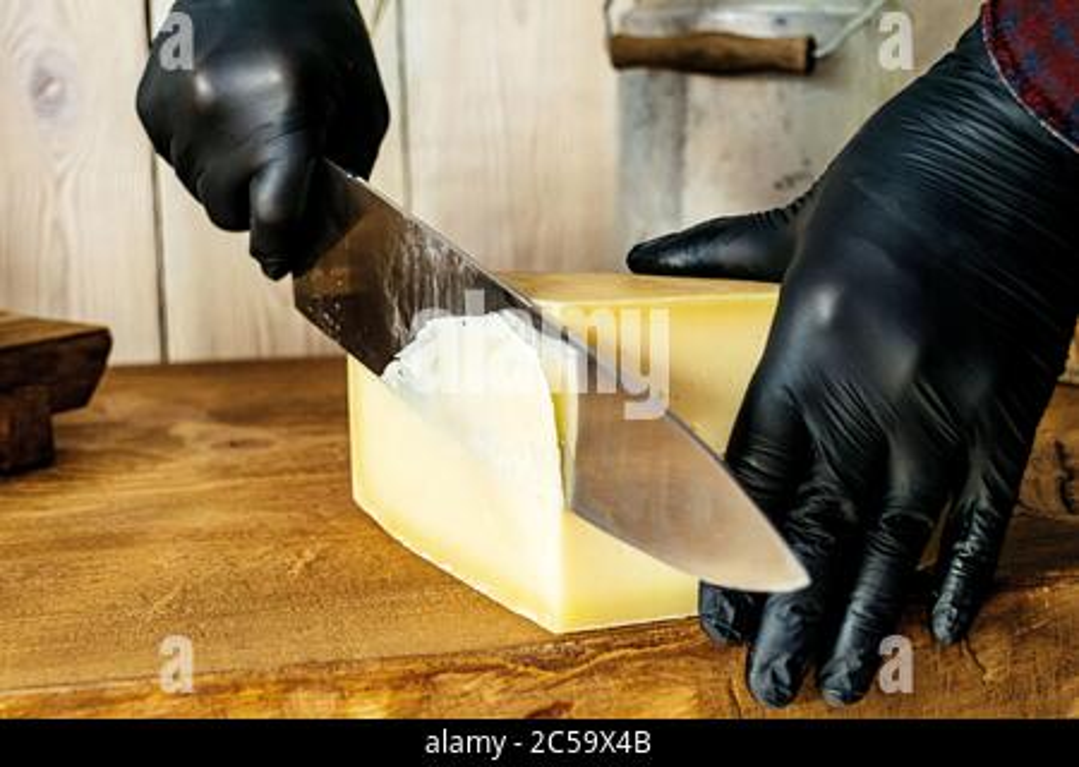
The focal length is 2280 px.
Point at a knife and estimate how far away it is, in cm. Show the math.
Pixel: (607, 447)
Edge pixels: (324, 221), (804, 586)
Size in the image = √((804 − 324)² + (586 − 221)²) = 603 px
Real size ≈ 21.1 cm
Distance = focal length × real size / size in the image = 2280 × 21.1 / 603 = 79.8 cm
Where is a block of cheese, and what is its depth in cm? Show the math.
Pixel: (519, 423)
Edge pixels: (399, 538), (773, 288)
Size in the image = √((773 − 399)² + (538 − 288)²) = 450 px
Real size ≈ 16.8 cm
Distance = focal length × real size / size in the image = 2280 × 16.8 / 450 = 85.1 cm
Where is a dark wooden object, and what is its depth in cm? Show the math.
Pixel: (713, 53)
Edge pixels: (612, 51), (814, 58)
Size in the image = √((814 − 612)² + (58 − 51)²) = 202 px
Real size ≈ 9.8 cm
Distance = focal length × real size / size in the image = 2280 × 9.8 / 202 = 110.6 cm
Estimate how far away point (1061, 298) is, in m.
0.85
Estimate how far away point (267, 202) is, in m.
0.93
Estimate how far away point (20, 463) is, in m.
1.04
